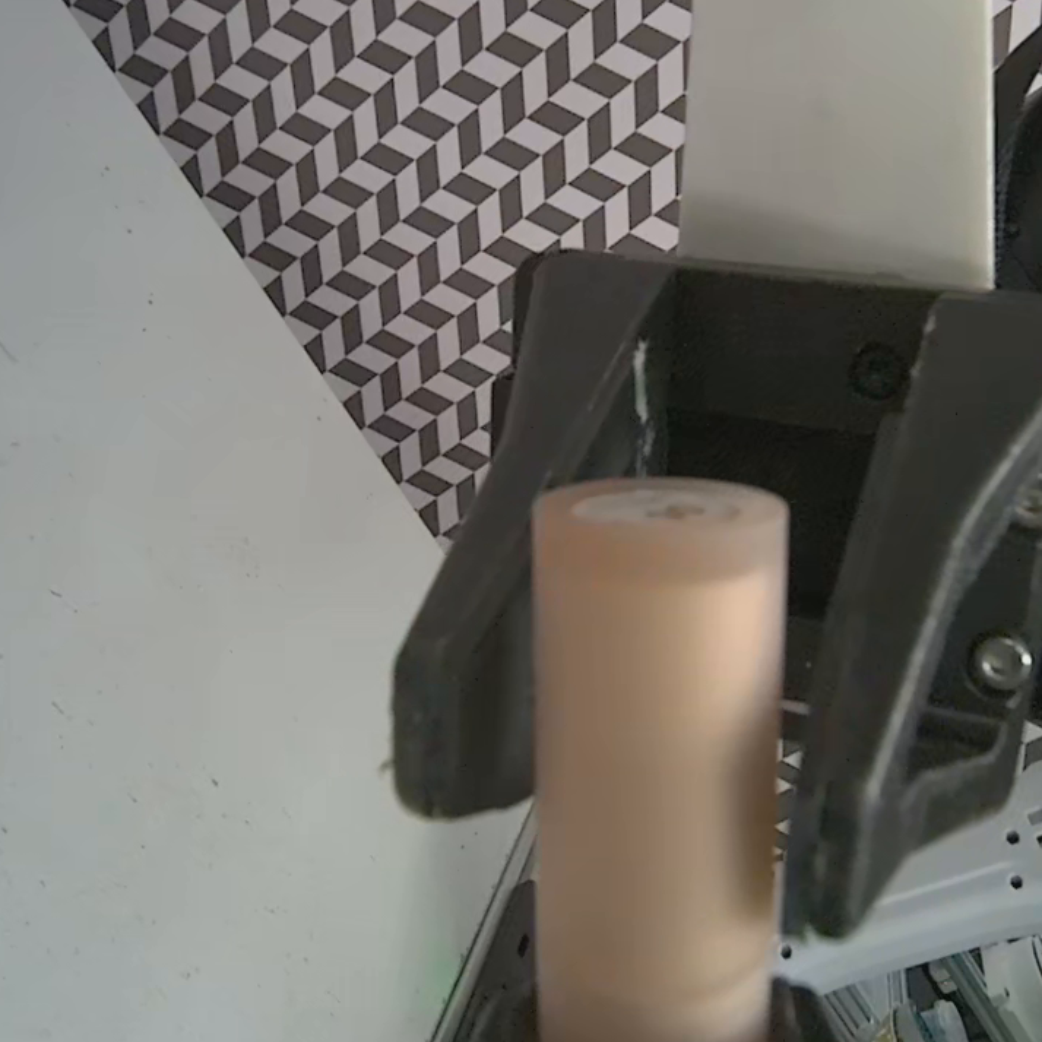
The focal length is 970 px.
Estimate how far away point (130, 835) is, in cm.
43.2
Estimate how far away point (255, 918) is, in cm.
46.6
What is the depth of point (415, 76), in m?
0.680
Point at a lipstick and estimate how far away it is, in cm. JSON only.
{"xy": [652, 803], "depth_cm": 7.9}
